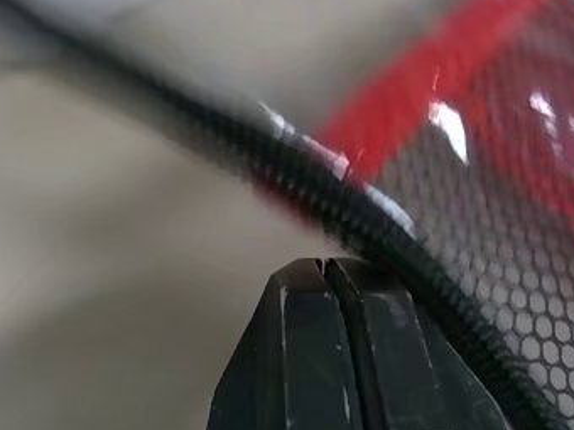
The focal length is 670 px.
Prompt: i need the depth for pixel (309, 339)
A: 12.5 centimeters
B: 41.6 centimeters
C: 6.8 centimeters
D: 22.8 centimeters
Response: C: 6.8 centimeters

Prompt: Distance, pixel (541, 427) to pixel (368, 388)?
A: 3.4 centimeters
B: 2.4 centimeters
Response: A: 3.4 centimeters

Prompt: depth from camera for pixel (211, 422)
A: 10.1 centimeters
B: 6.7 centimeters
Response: B: 6.7 centimeters

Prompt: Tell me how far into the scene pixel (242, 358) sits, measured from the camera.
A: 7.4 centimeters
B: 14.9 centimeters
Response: A: 7.4 centimeters

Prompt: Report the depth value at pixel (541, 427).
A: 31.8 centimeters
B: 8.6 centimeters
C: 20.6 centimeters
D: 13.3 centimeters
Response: B: 8.6 centimeters

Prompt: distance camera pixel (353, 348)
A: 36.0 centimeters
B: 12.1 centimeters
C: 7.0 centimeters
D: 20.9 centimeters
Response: C: 7.0 centimeters

